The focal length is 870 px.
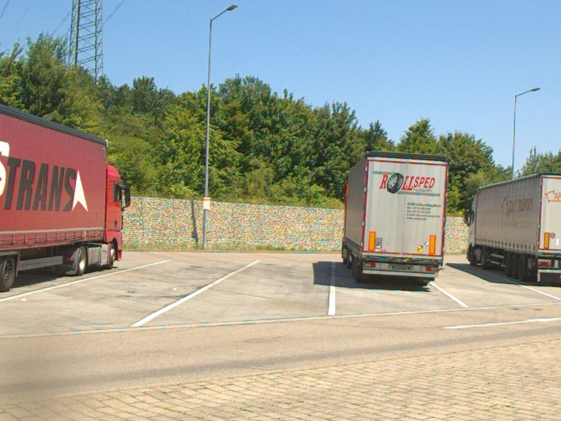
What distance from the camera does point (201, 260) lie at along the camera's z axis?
3882 cm

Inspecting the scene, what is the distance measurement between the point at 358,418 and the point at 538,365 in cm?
385

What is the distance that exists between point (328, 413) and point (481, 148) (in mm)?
68293

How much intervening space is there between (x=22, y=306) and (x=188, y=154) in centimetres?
3606

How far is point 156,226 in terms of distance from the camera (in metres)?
47.2

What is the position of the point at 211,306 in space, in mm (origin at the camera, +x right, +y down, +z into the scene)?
(-1526, 2038, 19529)

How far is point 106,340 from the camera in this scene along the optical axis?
13.5 m

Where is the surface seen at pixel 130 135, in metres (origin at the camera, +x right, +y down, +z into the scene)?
(-8.77, -4.19, 52.36)

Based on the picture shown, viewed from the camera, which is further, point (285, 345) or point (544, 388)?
point (285, 345)

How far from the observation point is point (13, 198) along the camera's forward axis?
20.6 metres

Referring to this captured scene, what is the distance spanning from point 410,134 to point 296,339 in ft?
191

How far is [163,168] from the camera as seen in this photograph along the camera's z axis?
50.6m

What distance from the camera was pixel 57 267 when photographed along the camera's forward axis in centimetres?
2588

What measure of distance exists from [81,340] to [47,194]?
1042cm

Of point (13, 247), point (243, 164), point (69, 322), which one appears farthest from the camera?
point (243, 164)

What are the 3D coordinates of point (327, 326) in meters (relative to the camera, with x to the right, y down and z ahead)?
(0.87, 2.05, 16.08)

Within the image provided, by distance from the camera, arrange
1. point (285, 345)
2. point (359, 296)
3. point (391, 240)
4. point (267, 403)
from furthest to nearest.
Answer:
point (391, 240) → point (359, 296) → point (285, 345) → point (267, 403)

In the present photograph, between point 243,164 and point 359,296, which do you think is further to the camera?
point 243,164

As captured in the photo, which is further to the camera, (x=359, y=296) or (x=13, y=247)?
(x=359, y=296)

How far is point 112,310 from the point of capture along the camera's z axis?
1794 cm

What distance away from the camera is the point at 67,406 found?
23.4ft

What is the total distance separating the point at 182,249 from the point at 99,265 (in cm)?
1775

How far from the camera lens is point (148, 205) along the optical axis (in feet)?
154
